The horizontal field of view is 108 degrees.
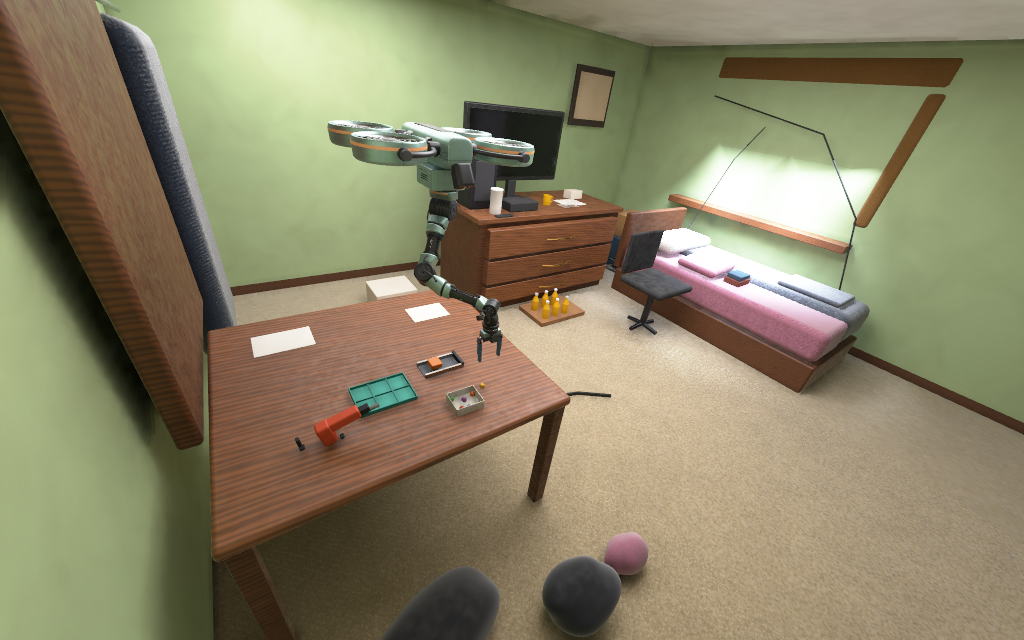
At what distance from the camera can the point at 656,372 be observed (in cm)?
329.1

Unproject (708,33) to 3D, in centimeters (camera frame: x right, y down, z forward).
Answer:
(200.9, -292.9, 381.5)

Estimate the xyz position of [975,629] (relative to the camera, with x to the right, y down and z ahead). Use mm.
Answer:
(2227, 1487, 1793)

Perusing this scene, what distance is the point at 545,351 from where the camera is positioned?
11.085 feet

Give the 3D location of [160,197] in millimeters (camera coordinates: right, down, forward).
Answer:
(-1650, -575, 1752)

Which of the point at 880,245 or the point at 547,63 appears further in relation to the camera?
the point at 547,63

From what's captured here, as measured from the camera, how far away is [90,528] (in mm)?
874

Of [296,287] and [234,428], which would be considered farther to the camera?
[296,287]

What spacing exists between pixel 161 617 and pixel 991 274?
5501mm

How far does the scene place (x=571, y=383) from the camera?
3034 millimetres

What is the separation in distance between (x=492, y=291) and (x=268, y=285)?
2242 millimetres

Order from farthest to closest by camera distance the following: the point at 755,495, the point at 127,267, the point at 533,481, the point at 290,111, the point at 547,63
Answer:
the point at 547,63 > the point at 290,111 > the point at 755,495 > the point at 533,481 > the point at 127,267

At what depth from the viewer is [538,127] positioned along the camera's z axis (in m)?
3.628

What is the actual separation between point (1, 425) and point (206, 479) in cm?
154.1

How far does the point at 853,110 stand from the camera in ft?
11.588

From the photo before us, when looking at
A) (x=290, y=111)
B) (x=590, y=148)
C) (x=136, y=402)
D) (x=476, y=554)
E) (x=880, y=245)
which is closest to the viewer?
(x=136, y=402)

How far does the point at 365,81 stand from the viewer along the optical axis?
11.094 feet

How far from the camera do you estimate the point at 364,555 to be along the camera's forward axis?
1.776 m

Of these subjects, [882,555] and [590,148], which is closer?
[882,555]

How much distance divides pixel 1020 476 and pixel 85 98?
5.455 metres

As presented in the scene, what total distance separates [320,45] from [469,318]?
2.763m

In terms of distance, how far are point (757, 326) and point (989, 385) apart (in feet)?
6.344

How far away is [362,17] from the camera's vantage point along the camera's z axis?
3.154 m
